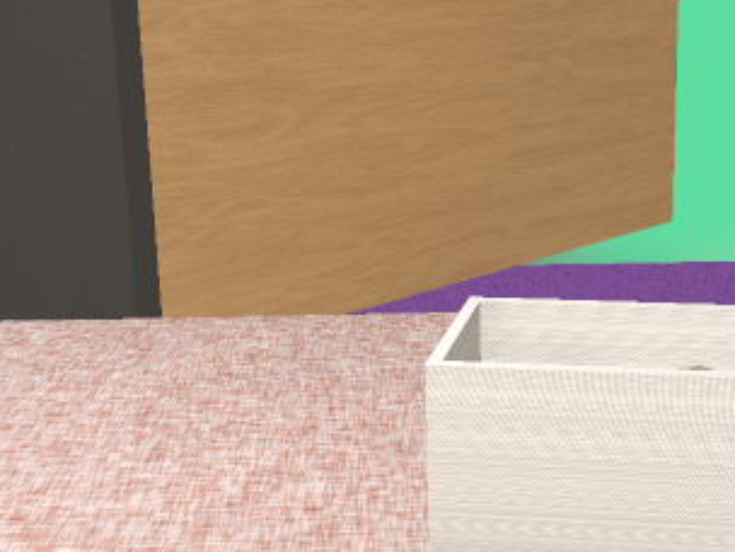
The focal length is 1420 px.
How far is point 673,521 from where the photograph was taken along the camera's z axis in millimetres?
1043

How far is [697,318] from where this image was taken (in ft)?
3.915

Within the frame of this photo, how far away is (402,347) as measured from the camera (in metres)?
1.696

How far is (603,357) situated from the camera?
4.007ft
